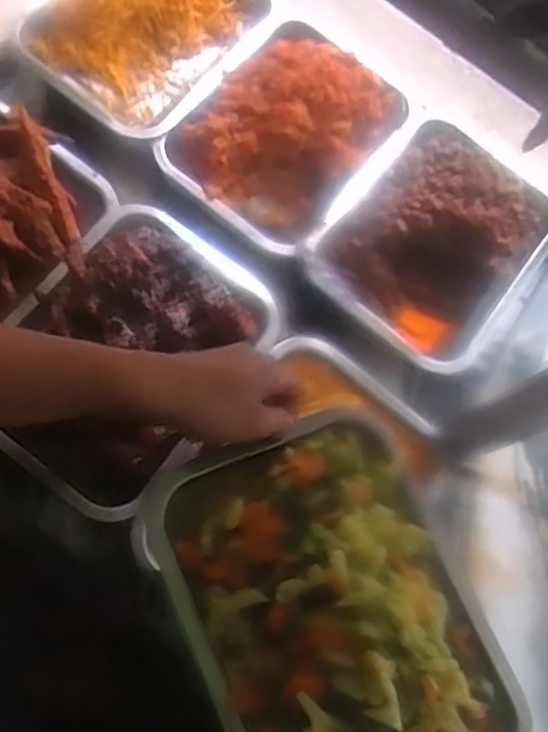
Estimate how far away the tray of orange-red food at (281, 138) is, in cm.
68.6
